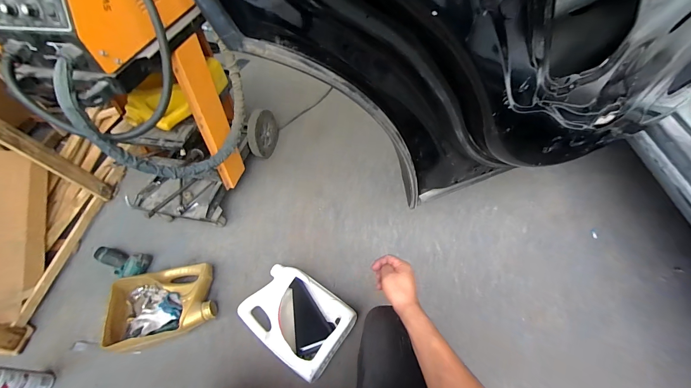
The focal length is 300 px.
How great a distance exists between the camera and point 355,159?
127.6 cm

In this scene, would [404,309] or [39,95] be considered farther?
[39,95]

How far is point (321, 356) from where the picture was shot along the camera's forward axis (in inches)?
30.46

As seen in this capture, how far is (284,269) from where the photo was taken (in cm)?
92.6

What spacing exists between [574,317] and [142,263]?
1.365 m

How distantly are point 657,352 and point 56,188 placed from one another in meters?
2.020

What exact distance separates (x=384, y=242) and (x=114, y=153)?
80.0 centimetres

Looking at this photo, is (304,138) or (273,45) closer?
(273,45)

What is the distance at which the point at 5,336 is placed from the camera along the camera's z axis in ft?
2.975

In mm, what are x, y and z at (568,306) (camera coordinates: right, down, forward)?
(652, 331, 884)

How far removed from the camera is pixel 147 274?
0.975 m

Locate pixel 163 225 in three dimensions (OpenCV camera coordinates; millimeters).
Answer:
(-684, 119, 1138)

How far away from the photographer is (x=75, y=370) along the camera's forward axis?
2.884 ft

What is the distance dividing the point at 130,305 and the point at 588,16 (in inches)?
54.21

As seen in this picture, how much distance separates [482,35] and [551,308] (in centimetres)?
88.5

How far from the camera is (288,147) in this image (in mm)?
1335

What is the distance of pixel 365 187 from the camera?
1191 mm

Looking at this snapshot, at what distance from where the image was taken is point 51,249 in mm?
1070

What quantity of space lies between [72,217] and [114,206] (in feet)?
0.484

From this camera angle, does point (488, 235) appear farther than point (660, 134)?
Yes

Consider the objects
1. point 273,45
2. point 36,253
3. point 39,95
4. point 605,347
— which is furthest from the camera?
point 36,253

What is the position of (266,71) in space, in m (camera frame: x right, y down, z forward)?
(-0.344, -0.536, 1.323)

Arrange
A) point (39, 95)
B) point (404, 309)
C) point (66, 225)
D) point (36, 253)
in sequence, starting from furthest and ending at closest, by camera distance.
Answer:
point (66, 225) > point (36, 253) > point (39, 95) > point (404, 309)
